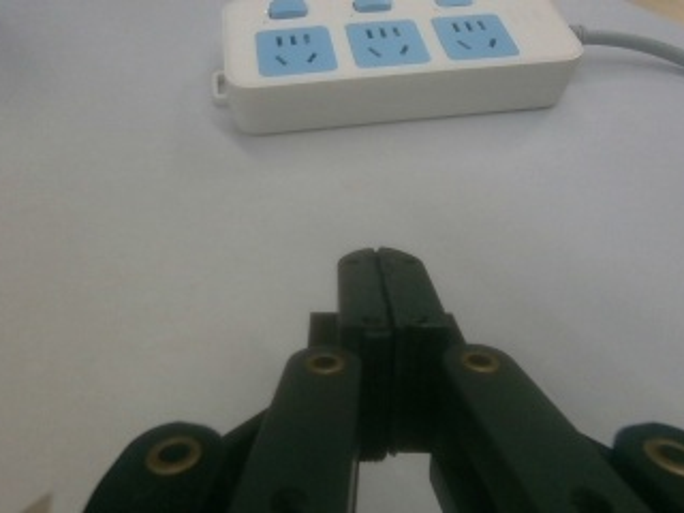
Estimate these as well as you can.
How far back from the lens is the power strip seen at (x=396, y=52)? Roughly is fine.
21 centimetres
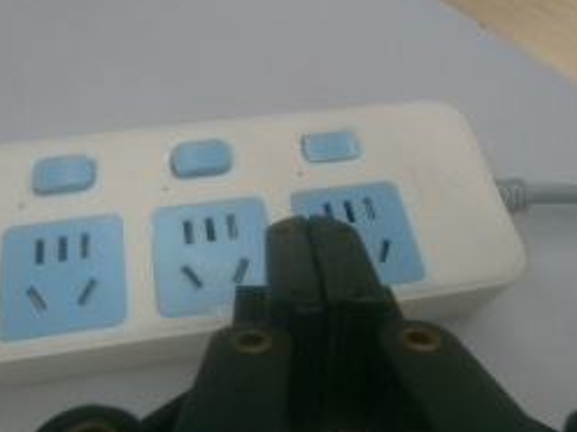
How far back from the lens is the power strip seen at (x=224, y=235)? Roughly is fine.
15 centimetres
